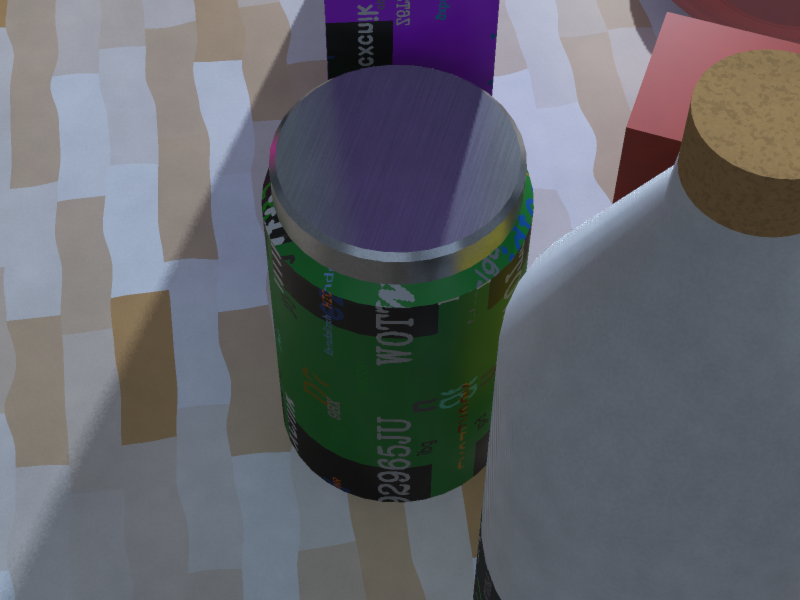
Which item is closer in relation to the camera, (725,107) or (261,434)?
(725,107)

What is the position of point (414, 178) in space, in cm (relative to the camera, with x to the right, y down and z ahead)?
(0.4, -3.6, 48.2)

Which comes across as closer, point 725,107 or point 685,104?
point 725,107

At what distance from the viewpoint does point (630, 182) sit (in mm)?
634

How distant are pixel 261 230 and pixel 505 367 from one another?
1.082 ft

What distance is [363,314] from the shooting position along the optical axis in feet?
1.59

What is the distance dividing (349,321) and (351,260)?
0.03 m

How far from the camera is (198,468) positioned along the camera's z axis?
0.59 m

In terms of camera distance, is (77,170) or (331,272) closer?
(331,272)

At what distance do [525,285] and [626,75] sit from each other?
379mm

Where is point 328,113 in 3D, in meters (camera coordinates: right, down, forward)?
(-0.022, -0.057, 0.497)

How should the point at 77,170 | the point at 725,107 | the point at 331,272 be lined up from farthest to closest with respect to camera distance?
1. the point at 77,170
2. the point at 331,272
3. the point at 725,107

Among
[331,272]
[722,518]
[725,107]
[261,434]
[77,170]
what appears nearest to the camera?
[725,107]

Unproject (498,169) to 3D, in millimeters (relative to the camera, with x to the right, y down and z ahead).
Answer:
(30, -39, 484)

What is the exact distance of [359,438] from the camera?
21.45 inches

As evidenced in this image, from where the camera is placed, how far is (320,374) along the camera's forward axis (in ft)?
1.72

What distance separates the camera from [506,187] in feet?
1.57

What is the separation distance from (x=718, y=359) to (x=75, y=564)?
1.089ft

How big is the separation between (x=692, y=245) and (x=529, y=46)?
437 millimetres

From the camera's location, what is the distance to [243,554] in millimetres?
572

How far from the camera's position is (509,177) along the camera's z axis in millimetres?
482

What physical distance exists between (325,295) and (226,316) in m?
0.15

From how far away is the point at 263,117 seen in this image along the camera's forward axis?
69.2 cm
